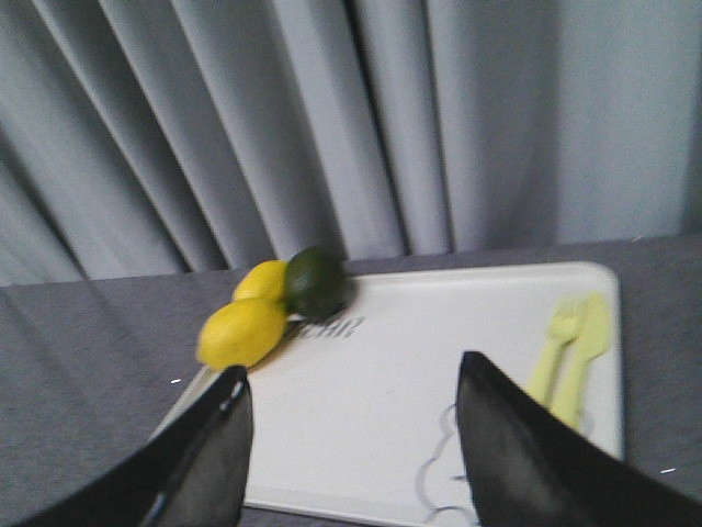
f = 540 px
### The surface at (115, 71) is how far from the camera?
About 622 millimetres.

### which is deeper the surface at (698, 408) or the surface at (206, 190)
The surface at (206, 190).

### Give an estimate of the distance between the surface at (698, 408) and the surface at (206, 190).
About 551 millimetres.

